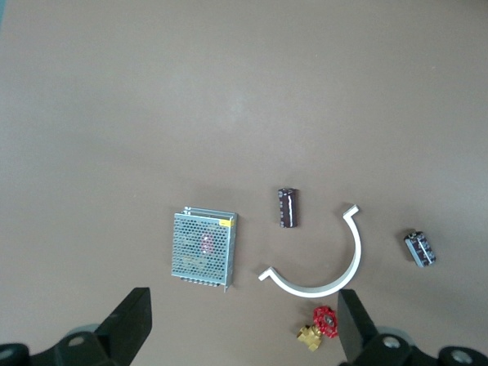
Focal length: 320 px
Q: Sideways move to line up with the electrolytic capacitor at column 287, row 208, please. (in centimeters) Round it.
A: 5 centimeters right
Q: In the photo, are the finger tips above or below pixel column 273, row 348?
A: above
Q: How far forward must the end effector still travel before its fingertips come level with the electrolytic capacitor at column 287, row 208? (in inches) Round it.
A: about 14 inches
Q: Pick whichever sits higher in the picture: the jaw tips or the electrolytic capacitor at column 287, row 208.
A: the electrolytic capacitor at column 287, row 208
